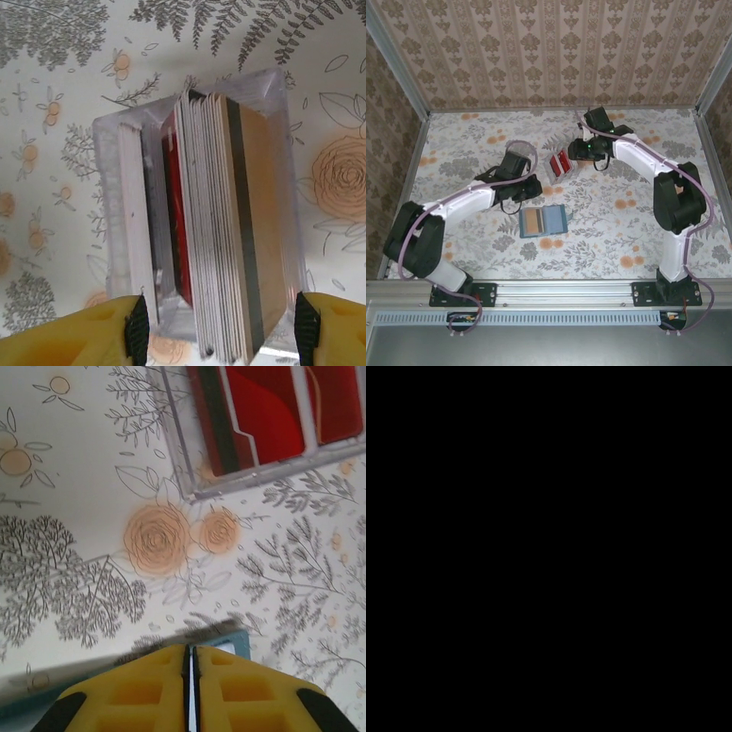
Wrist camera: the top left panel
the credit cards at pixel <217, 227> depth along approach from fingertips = 3 centimeters.
